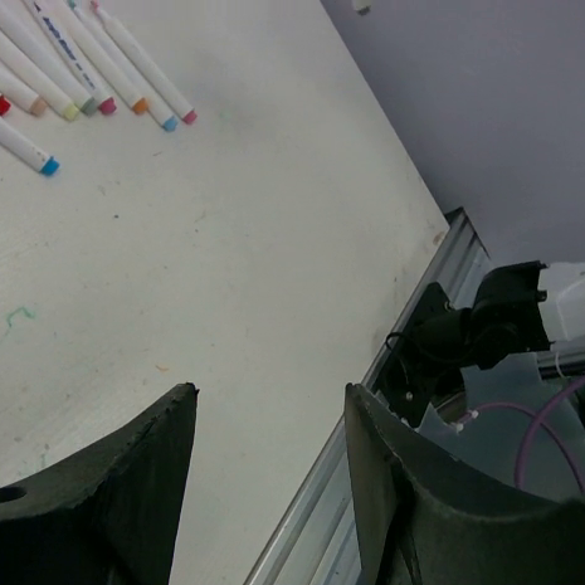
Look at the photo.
How should I move, left or right, to get my gripper in line with the thin white plastic pen seen at (117, 32)? Return JSON.
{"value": "left"}

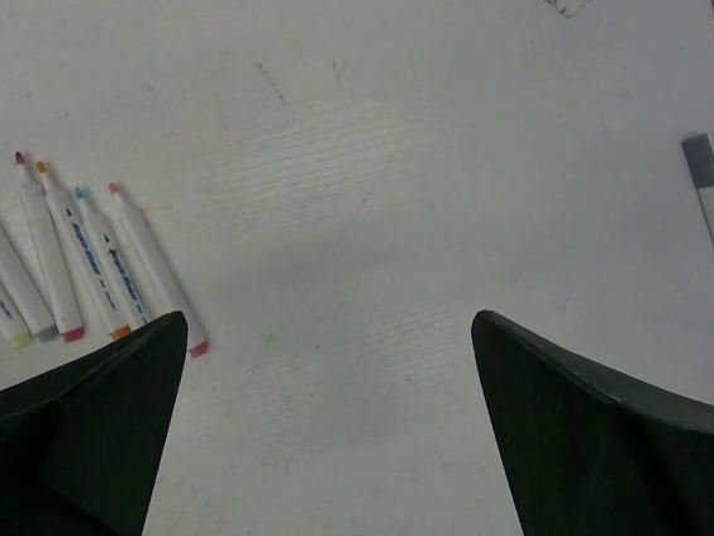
How should I move, left or right, to get my gripper in line with the thin white plastic pen seen at (136, 228)? Return JSON.
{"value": "left"}

